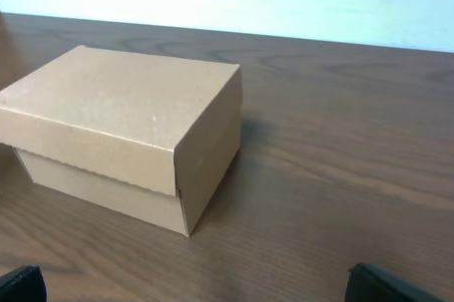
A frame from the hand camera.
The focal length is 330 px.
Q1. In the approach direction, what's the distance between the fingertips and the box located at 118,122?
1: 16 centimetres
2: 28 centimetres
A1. 1

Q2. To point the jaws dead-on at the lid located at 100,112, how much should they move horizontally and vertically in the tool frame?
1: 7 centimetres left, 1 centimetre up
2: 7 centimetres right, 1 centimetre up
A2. 1

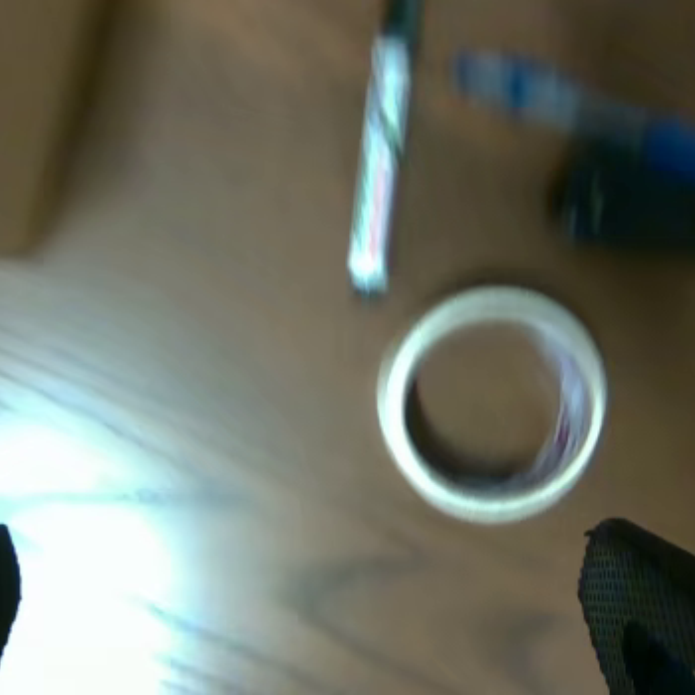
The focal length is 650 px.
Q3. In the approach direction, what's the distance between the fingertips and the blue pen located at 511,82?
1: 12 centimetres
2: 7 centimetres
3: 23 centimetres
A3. 3

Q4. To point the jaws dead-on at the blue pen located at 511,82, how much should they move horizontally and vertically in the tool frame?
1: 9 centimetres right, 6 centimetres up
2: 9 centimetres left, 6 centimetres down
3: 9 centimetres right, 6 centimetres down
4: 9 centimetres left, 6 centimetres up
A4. 1

